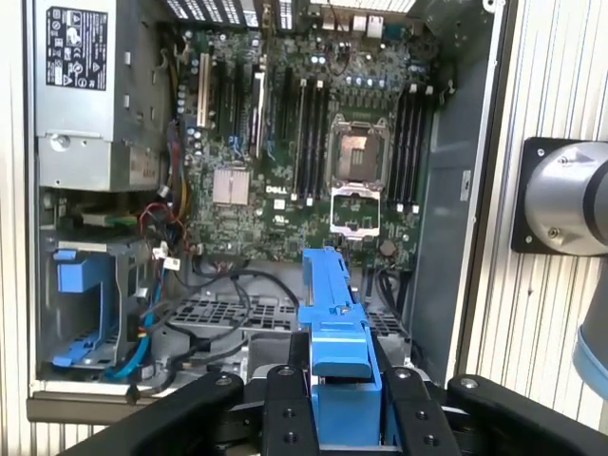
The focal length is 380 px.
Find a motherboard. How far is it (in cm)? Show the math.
Position in the image: (302, 125)
Opposite edges: (293, 260), (310, 29)
Span in pixels = √((310 − 293)² + (260 − 29)²) = 232 px
Physical span ≈ 29.4 cm
Depth = focal length × physical span / span in pixels = 380 × 29.4 / 232 = 48.2 cm
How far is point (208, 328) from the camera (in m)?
0.431
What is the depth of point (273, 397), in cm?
10.0
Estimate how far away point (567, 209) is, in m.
0.466
